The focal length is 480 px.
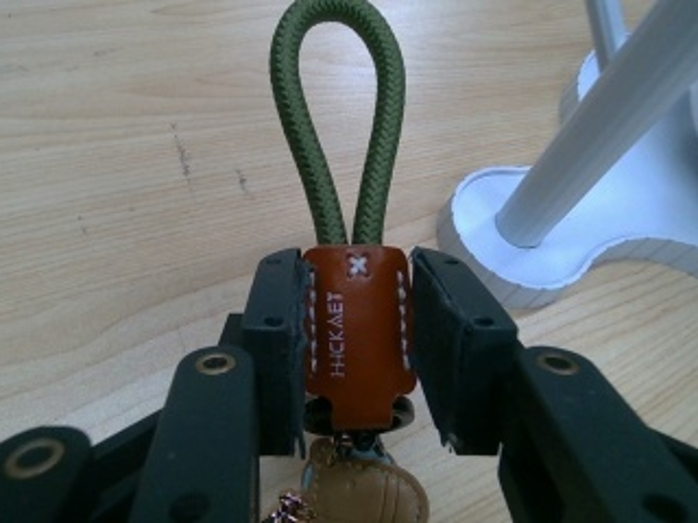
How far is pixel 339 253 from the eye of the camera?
9.6cm

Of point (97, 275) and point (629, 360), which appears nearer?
point (97, 275)

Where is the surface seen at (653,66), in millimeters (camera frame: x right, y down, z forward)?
(75, -48, 123)

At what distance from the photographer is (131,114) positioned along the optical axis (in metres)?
0.198

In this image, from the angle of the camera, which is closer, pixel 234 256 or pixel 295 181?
pixel 234 256

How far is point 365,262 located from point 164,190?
0.119m

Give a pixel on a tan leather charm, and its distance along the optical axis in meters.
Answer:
(367, 493), 0.092 meters

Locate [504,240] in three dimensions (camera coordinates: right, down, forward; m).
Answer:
(0.060, -0.008, 0.189)

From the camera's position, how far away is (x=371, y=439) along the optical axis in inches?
3.75

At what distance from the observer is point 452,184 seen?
215mm

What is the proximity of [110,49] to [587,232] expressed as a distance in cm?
22.9

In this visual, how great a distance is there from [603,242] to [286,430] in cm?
16.8

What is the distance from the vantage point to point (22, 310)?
0.148 m

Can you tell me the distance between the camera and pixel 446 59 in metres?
0.260

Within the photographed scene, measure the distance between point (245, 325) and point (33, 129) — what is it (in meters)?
0.170

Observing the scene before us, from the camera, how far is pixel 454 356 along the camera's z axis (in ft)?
0.263

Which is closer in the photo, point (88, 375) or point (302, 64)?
point (88, 375)

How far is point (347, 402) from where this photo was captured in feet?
0.302
